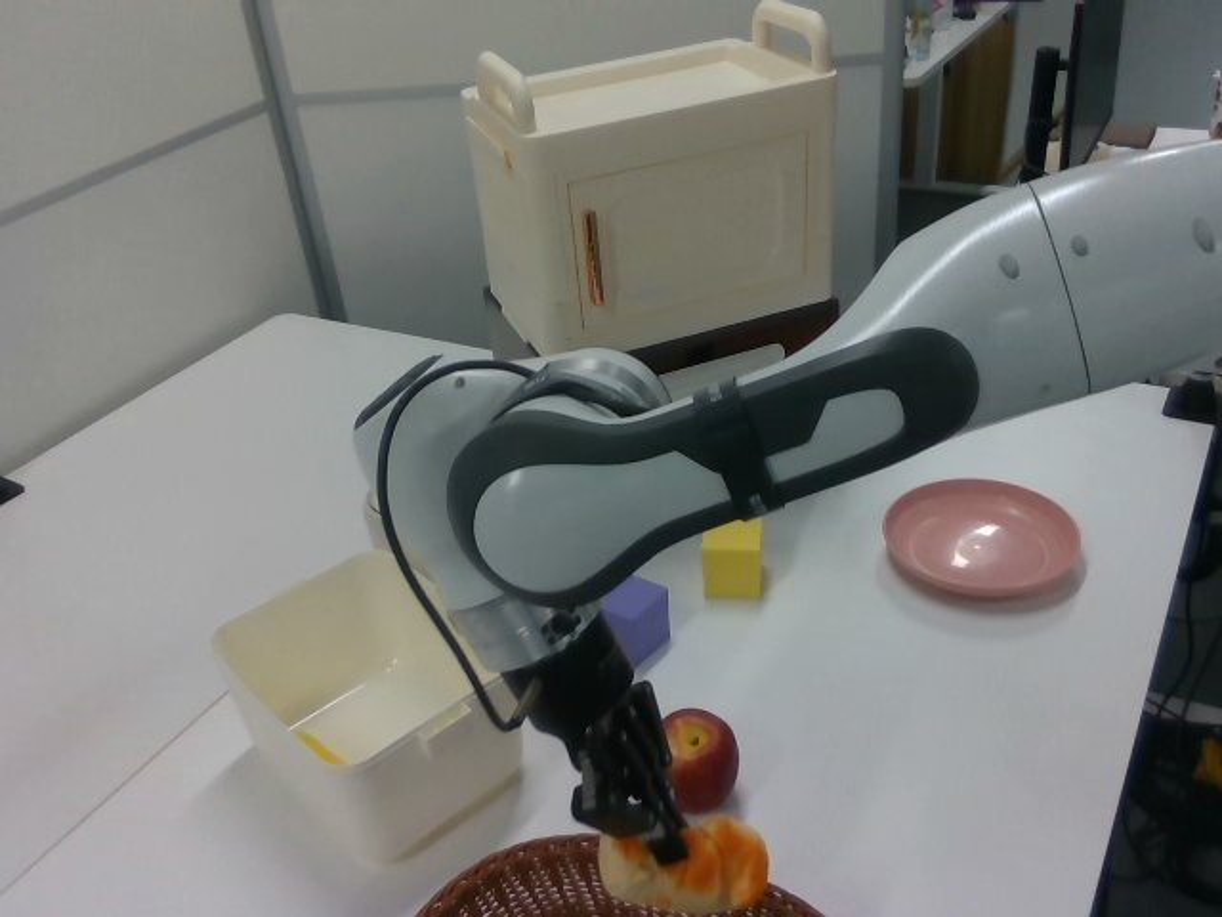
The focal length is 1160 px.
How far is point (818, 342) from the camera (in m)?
0.54
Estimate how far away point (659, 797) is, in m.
0.74
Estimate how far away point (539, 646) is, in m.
0.68
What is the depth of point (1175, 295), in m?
0.52
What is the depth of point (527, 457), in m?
0.54
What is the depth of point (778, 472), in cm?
53.7
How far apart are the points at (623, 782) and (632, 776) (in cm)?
0.8
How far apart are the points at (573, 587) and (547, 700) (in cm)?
15.8
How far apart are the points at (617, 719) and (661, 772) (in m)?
0.06
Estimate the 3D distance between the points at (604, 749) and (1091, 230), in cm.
40.0
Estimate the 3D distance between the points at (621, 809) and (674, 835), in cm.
7.3
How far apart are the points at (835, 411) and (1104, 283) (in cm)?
13.4
